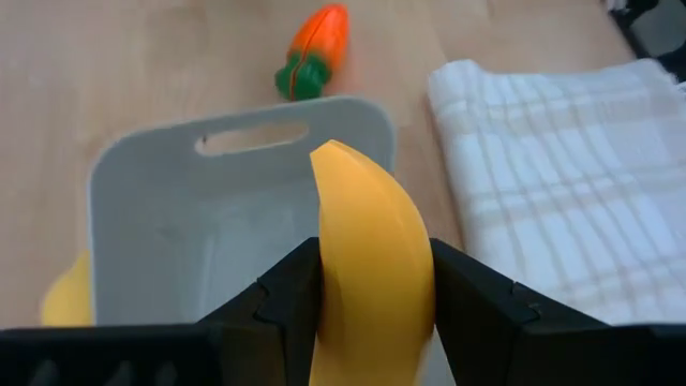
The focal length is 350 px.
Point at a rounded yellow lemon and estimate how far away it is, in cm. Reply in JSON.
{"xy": [64, 302], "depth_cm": 16.3}
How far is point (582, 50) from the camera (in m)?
0.309
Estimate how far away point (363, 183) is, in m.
0.086
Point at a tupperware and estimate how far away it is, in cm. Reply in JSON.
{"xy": [257, 204], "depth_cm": 22.5}
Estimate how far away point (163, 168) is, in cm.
17.2
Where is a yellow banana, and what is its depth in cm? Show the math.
Pixel: (369, 214)
Endpoints: (322, 263), (432, 264)
Size in pixels = √((432 - 322)² + (264 - 263)²) = 110 px
True size ≈ 2.7 cm
Depth = focal length · true size / size in pixels = 350 · 2.7 / 110 = 8.6 cm
